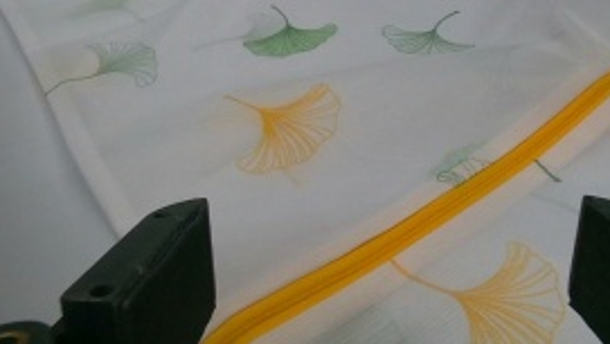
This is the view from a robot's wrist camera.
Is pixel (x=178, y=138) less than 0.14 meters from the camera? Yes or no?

no

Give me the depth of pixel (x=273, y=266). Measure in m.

about 0.177 meters

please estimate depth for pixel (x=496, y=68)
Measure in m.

about 0.255 meters

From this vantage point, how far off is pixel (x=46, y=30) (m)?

about 0.318 meters

